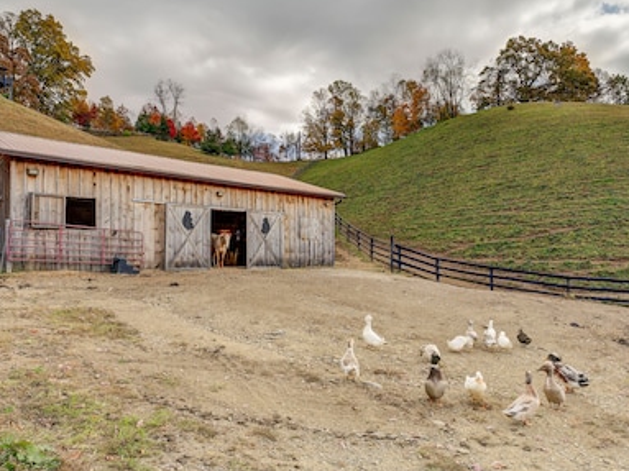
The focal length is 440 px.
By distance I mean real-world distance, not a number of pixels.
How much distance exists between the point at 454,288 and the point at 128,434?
532 inches

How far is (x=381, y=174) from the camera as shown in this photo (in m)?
45.4

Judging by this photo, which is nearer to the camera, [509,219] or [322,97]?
[509,219]

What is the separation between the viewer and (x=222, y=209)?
1810 cm

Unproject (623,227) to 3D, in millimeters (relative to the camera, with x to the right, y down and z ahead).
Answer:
(15675, -388, 21678)

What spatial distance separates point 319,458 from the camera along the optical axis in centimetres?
361

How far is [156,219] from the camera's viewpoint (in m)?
16.5

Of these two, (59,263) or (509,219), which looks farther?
(509,219)

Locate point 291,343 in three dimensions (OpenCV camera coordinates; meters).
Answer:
(-0.38, 1.86, 7.36)

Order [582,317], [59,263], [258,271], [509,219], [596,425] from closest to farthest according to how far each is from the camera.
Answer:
[596,425] → [582,317] → [59,263] → [258,271] → [509,219]

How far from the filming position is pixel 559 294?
15542 mm

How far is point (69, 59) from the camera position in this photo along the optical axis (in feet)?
204

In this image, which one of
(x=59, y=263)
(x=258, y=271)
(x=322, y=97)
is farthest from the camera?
(x=322, y=97)

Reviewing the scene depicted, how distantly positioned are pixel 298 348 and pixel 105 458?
13.5 feet

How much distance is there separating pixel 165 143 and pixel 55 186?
174ft

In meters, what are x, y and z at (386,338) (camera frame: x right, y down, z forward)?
(1.40, 1.99, 8.23)

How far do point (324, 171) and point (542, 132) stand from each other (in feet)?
87.8

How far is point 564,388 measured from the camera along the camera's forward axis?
221 inches

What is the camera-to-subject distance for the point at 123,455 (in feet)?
10.6

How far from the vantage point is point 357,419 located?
453cm

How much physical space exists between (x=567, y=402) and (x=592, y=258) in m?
16.9

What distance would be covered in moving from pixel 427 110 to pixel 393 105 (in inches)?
225

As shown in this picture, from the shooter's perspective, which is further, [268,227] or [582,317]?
[268,227]
